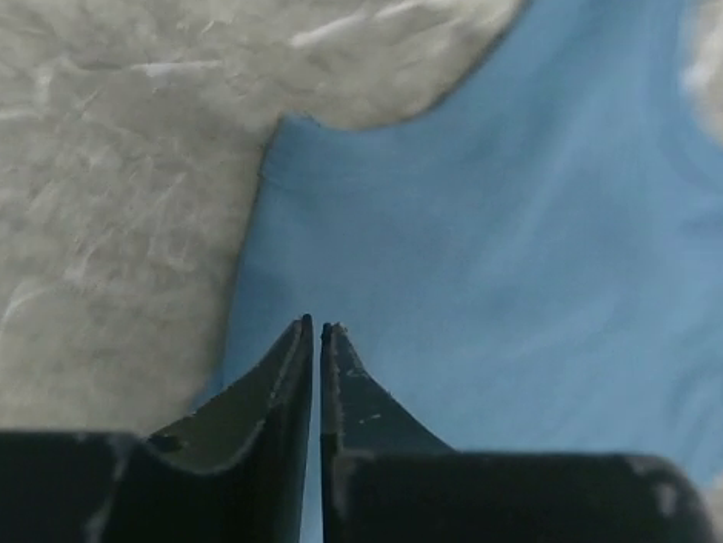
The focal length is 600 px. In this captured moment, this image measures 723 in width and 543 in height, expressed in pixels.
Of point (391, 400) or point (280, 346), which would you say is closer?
point (391, 400)

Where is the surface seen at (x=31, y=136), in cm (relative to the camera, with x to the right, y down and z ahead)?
(-8.7, -3.6, 15.5)

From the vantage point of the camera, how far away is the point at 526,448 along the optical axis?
11.70 inches

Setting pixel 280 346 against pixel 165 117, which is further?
pixel 165 117

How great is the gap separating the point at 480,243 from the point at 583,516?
0.210m

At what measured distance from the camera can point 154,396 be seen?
0.198 meters

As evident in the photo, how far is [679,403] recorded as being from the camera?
13.65 inches

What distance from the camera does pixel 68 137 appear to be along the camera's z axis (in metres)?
0.159

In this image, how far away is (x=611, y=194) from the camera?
0.261m

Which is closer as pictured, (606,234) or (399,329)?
(399,329)

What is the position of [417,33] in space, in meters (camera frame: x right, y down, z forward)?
(0.018, -0.077, 0.194)

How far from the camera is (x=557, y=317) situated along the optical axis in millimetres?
273

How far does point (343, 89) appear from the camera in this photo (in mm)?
189

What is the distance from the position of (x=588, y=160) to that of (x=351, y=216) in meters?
0.108

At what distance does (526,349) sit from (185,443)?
8.67 inches

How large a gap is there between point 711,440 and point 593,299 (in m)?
0.175

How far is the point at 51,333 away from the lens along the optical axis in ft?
0.574

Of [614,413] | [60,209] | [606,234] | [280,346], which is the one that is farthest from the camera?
[614,413]

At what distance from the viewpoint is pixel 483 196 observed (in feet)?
0.755

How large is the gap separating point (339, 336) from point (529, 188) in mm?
137

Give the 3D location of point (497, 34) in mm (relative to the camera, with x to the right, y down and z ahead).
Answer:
(47, -82, 207)

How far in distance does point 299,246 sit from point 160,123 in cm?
6.0

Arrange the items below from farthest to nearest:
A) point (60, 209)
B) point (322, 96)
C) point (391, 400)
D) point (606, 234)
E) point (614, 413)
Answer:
point (614, 413) > point (606, 234) > point (322, 96) > point (60, 209) > point (391, 400)
